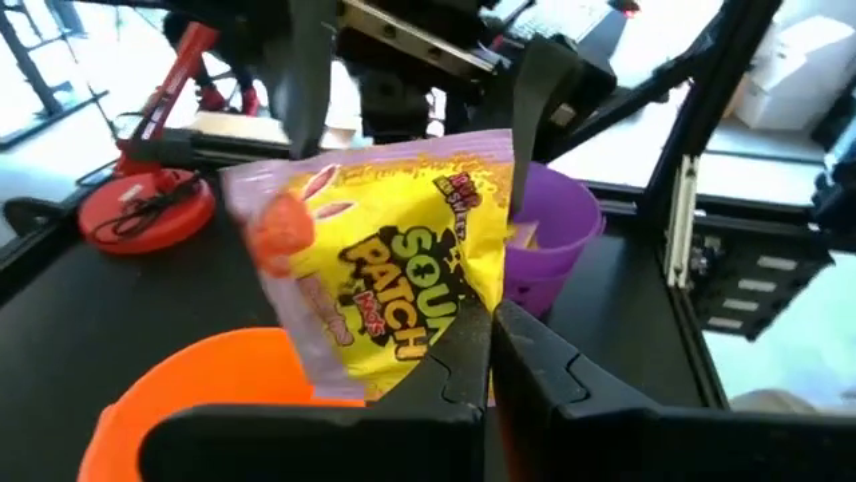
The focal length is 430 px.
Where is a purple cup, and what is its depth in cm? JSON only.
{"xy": [559, 202], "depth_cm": 45.6}
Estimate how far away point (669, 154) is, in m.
0.516
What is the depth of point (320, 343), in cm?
11.5
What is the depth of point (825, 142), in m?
2.444
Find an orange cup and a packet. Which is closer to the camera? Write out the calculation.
Orange cup: pixel (238, 367), depth ≈ 29.7 cm
Packet: pixel (372, 222), depth ≈ 10.5 cm
Comparison: 10.5 < 29.7
Closer: packet
